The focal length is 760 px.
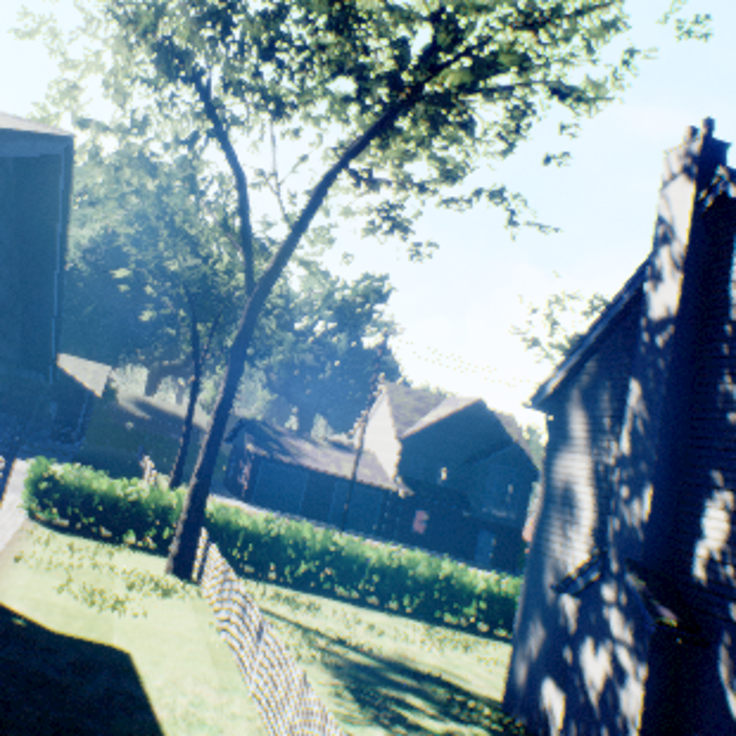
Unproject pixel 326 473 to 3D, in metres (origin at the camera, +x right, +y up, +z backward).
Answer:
(-3.36, -7.15, -54.85)

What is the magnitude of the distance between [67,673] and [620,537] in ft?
33.0

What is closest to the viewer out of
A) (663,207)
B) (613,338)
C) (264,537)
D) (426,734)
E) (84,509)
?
(426,734)

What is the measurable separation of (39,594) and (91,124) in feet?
48.7

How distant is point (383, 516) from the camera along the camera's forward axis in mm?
56049

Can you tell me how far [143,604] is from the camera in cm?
1799

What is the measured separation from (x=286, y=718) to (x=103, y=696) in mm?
2821

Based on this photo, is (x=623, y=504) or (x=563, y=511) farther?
(x=563, y=511)

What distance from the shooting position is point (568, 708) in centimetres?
1587

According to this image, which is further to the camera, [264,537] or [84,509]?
[264,537]

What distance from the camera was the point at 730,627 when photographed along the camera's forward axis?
13.8 m

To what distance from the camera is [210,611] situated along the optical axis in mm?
19381

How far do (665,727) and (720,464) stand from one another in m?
4.37

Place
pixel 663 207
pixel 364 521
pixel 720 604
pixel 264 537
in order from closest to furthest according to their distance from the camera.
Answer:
pixel 720 604
pixel 663 207
pixel 264 537
pixel 364 521

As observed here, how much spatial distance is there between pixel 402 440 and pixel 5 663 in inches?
1779

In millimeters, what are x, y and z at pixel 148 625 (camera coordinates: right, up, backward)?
(-4796, -5454, -16402)

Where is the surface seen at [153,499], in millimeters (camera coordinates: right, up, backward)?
(-7325, -4373, -25278)

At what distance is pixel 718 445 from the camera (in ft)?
48.4

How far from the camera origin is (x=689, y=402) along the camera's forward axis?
50.8ft

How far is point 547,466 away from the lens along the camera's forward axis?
19.4 meters

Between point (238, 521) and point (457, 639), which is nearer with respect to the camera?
point (457, 639)

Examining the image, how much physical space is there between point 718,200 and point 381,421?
4670 centimetres

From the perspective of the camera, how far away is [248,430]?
5537 centimetres
